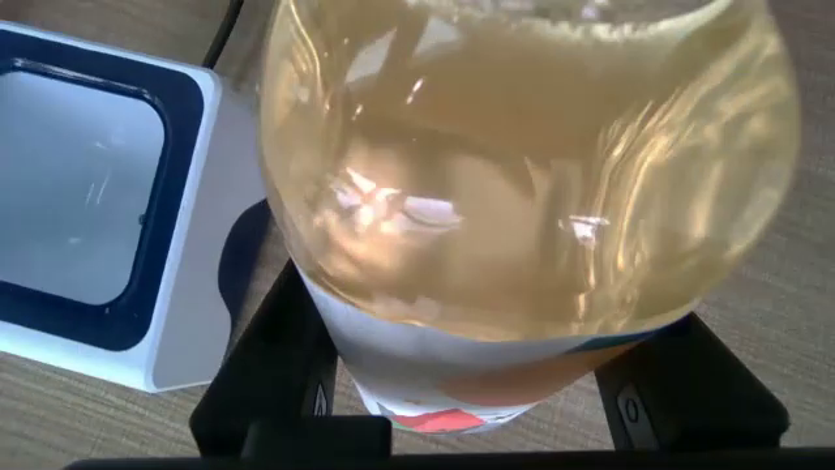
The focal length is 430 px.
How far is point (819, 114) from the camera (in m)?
0.203
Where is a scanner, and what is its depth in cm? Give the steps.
Pixel: (90, 248)
Edge pixels: (133, 54), (133, 387)
Span in the image = 387 - 54 = 333 px
Physical span ~ 10.5 cm
Distance = focal length * physical span / span in the image = 430 * 10.5 / 333 = 13.6 cm
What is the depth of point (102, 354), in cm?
12.9
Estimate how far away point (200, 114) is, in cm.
13.0
